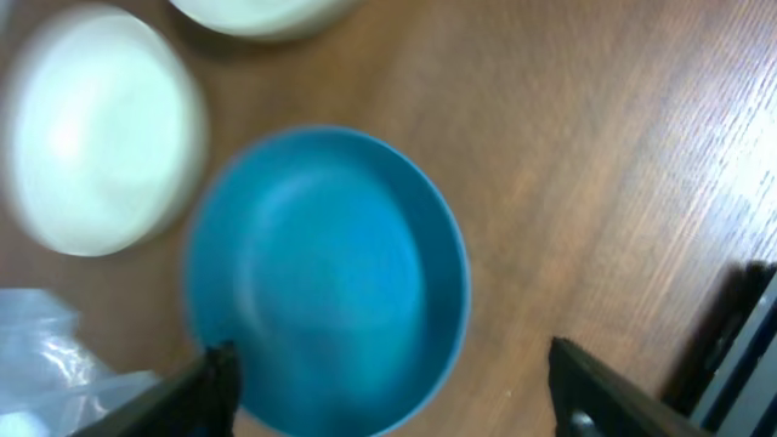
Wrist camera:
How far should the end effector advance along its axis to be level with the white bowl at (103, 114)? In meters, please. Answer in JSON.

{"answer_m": 0.313}

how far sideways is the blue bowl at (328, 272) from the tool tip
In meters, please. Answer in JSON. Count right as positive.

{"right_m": -0.043}

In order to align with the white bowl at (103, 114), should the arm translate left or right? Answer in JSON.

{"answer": "left"}

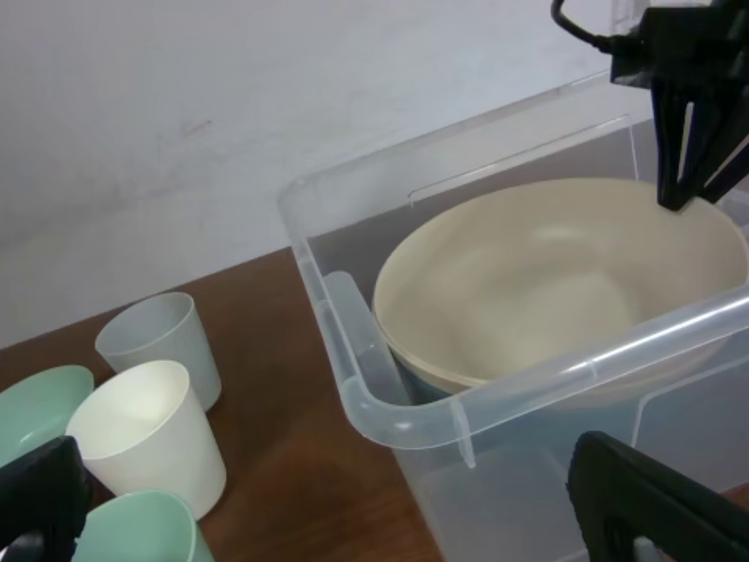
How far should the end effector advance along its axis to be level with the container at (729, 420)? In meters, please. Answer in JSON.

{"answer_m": 0.087}

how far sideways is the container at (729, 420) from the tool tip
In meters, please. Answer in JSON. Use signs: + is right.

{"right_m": 0.160}

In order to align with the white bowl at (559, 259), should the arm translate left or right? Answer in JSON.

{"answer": "right"}

